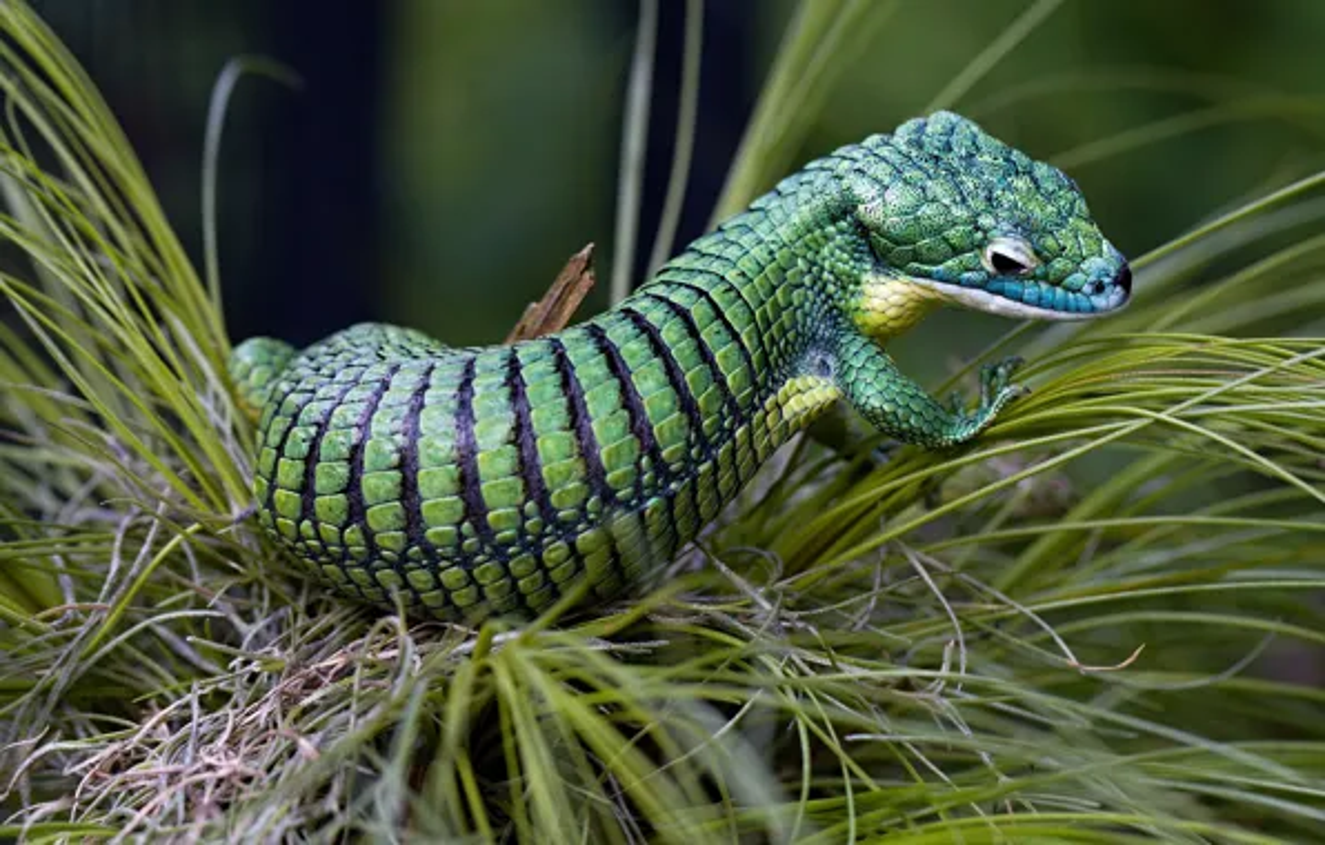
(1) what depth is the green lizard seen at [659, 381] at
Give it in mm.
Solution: 184 mm
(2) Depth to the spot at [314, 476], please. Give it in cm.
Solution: 18.2 cm
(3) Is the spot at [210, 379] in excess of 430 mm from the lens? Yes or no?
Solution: No
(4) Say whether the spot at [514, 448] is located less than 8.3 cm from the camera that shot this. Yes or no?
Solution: No
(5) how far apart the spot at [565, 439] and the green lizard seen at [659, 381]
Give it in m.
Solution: 0.010 m
